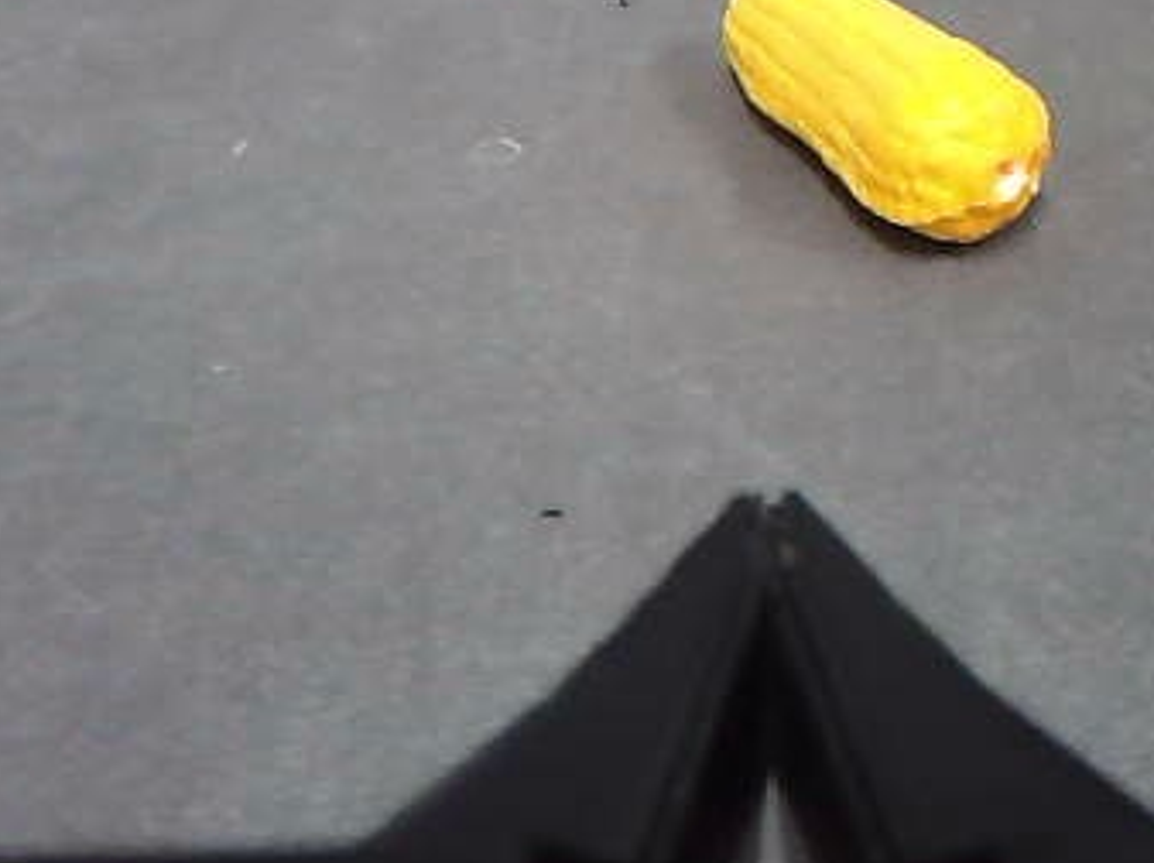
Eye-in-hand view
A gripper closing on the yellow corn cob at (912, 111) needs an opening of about 5 cm.
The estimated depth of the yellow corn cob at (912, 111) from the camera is 36 cm.
